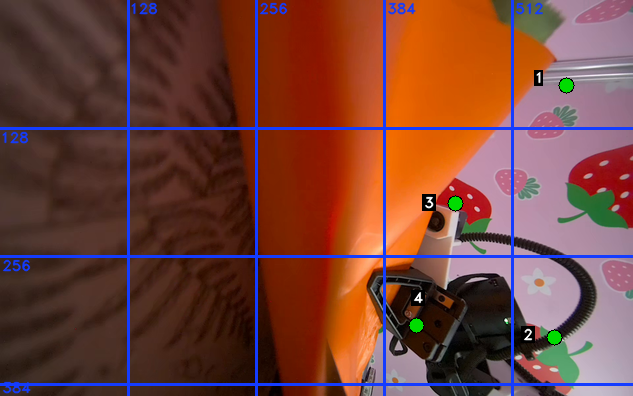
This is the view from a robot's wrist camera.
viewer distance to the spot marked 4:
225mm
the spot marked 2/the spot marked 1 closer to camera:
the spot marked 2
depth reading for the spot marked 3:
631mm
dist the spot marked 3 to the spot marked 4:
528mm
